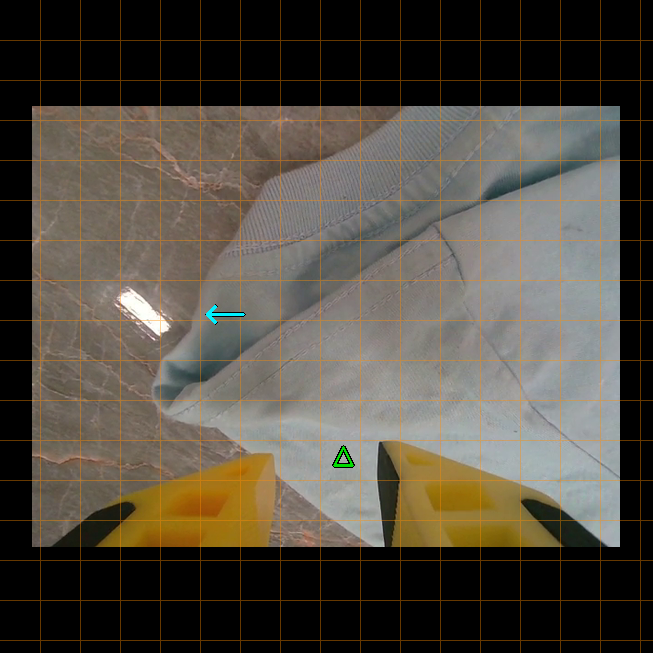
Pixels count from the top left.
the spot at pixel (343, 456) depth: 139 millimetres
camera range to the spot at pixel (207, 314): 119 millimetres
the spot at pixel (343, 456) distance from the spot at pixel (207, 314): 73 millimetres
